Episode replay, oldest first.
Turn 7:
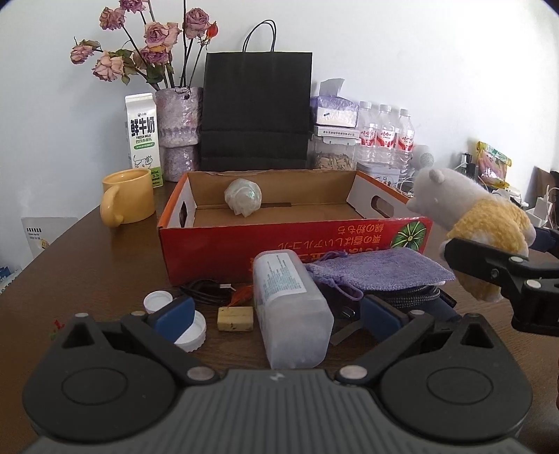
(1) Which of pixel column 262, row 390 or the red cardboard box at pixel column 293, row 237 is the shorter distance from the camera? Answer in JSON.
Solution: {"value": "pixel column 262, row 390"}
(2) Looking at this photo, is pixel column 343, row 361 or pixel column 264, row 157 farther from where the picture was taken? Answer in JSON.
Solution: {"value": "pixel column 264, row 157"}
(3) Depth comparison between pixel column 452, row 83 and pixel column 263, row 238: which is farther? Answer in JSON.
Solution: {"value": "pixel column 452, row 83"}
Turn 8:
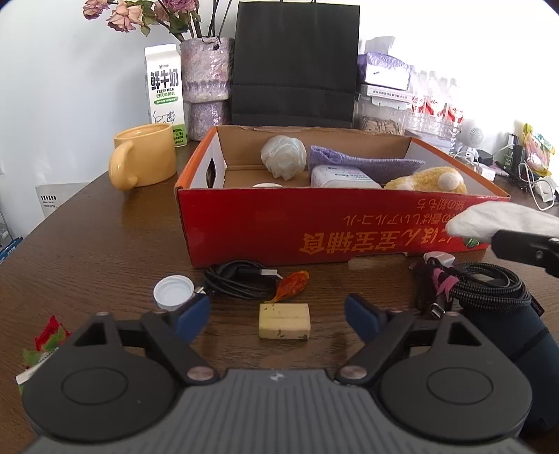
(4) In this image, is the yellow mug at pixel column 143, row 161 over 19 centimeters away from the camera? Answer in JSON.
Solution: {"value": true}
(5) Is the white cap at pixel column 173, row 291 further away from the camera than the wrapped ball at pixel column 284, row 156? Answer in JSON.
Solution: {"value": false}
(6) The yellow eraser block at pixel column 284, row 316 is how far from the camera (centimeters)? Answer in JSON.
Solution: {"value_cm": 15.3}
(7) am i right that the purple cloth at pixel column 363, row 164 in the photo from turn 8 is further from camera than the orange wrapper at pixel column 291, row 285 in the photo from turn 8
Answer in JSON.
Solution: {"value": true}
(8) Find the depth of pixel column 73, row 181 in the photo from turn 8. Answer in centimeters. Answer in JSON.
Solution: {"value_cm": 74.6}
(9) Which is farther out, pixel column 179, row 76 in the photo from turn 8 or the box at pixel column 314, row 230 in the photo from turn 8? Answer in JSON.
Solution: {"value": "pixel column 179, row 76 in the photo from turn 8"}
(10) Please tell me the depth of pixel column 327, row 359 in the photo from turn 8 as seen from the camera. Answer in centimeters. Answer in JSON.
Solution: {"value_cm": 14.1}
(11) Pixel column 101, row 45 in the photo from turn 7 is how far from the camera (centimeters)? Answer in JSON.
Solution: {"value_cm": 50.7}
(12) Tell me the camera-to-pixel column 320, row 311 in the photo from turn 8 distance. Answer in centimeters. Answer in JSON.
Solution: {"value_cm": 17.2}
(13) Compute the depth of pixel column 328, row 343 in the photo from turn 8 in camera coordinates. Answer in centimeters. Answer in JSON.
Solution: {"value_cm": 15.0}
